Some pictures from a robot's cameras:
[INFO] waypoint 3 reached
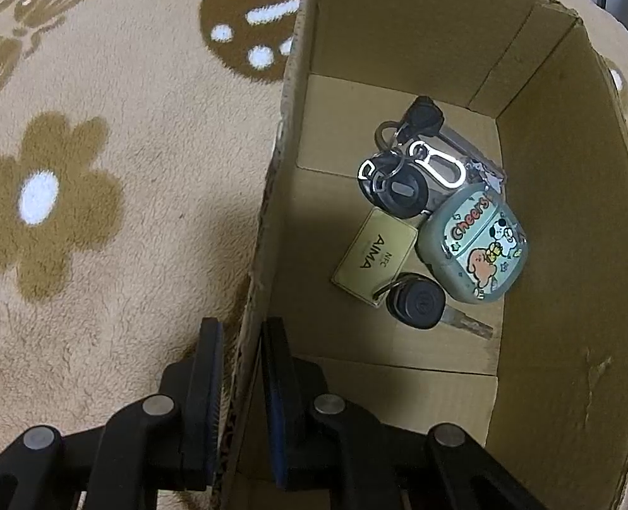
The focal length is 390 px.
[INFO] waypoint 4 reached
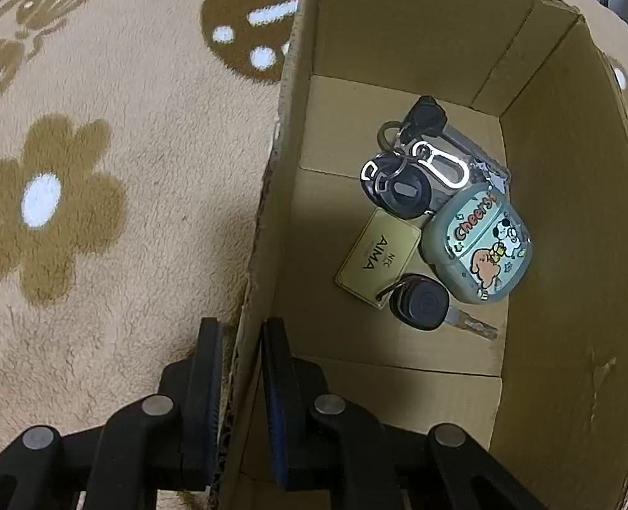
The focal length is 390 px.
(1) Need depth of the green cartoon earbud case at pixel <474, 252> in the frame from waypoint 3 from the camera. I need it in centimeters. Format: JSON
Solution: {"result_cm": 18.4}
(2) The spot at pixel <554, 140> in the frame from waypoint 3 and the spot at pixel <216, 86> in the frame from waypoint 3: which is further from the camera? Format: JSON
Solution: {"result": "spot at pixel <216, 86> in the frame from waypoint 3"}
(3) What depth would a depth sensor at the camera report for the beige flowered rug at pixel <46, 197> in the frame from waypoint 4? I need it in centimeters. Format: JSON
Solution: {"result_cm": 19.2}
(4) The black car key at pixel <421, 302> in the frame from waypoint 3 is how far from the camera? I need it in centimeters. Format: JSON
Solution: {"result_cm": 19.6}
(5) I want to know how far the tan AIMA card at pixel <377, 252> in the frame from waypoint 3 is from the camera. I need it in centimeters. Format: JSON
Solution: {"result_cm": 20.2}
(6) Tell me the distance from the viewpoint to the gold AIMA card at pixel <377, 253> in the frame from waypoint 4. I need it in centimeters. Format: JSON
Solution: {"result_cm": 20.1}
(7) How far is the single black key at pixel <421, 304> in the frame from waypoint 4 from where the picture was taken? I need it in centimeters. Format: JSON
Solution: {"result_cm": 19.4}
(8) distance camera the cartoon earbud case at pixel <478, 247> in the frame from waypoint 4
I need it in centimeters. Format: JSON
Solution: {"result_cm": 18.3}
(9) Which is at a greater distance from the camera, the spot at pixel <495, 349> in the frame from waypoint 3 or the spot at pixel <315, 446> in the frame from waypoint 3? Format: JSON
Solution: {"result": "spot at pixel <495, 349> in the frame from waypoint 3"}
